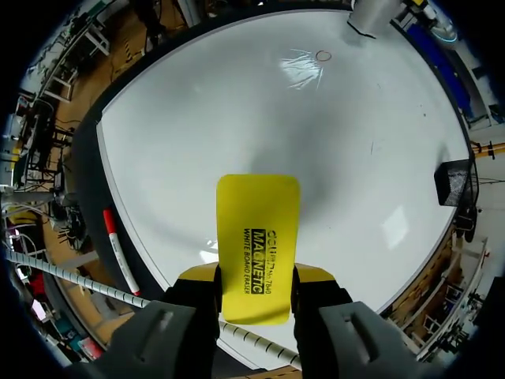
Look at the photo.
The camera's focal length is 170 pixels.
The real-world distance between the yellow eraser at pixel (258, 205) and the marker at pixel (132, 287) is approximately 25.8 cm.
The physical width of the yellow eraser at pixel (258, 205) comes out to 4.7 cm.
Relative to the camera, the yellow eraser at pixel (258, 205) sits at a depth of 9.8 cm.
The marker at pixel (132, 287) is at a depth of 17.7 cm.
